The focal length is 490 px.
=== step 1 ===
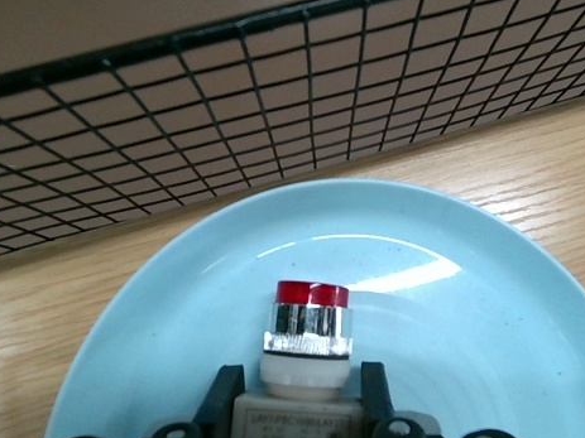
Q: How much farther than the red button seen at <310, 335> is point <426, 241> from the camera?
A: 2.4 cm
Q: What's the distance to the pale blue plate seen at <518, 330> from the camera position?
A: 16.0 cm
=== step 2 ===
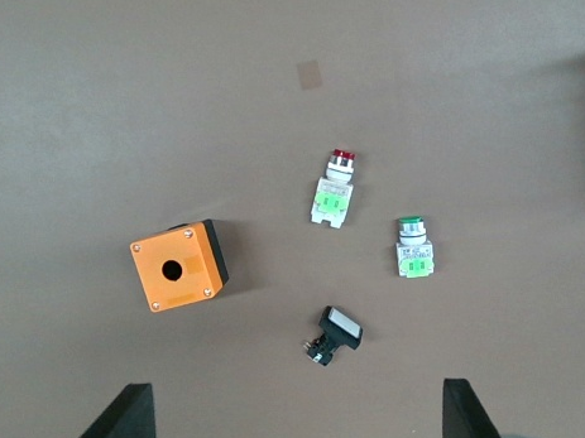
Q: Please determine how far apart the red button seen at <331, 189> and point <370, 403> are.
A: 26.3 cm
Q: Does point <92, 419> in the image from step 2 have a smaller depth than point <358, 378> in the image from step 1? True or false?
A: false
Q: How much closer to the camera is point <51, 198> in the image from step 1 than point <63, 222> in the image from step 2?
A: 41.3 cm
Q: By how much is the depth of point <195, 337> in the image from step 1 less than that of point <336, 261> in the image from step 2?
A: 39.6 cm
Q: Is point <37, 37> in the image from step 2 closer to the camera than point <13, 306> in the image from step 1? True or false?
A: false
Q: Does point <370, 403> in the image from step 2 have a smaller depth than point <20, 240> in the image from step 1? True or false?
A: false
